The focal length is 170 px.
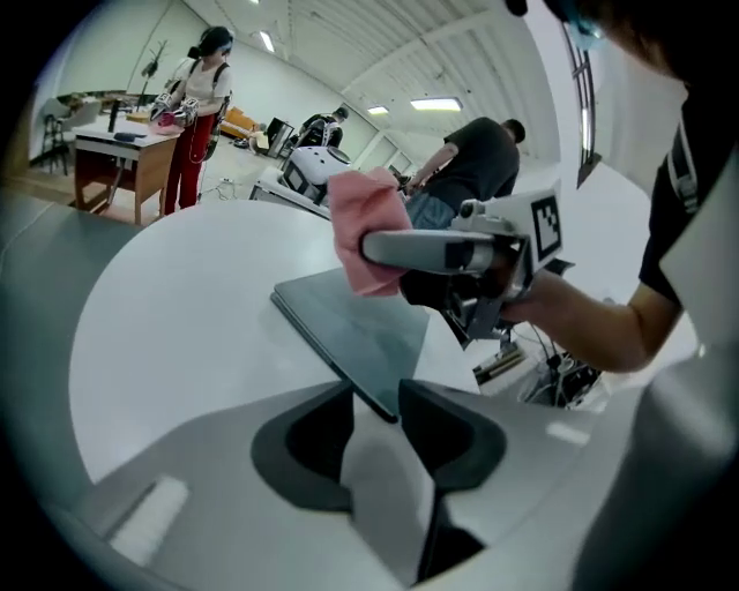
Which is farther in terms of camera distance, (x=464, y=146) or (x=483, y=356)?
(x=483, y=356)

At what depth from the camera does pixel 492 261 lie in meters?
0.135

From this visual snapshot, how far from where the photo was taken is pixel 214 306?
10.8 centimetres

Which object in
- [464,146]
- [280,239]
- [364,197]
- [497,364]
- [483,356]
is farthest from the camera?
[497,364]

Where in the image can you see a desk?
(117, 143)

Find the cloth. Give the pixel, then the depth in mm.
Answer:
(367,230), 137 mm

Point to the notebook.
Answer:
(345,323)

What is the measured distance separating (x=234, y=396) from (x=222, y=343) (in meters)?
0.038

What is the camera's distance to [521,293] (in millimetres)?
136

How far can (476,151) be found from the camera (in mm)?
772

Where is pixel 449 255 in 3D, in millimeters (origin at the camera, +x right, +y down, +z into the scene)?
(60, -33, 129)

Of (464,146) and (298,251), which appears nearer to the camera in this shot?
(298,251)

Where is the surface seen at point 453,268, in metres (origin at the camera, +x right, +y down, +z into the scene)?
(0.064, -0.023, 0.133)

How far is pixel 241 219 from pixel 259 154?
594.9 centimetres

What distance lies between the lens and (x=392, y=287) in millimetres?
160

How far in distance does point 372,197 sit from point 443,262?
0.247ft

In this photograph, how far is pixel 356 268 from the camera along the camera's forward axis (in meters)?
0.144

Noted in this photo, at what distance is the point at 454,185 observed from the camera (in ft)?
2.896

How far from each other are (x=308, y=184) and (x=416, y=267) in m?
1.092

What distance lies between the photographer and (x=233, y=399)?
0.082m
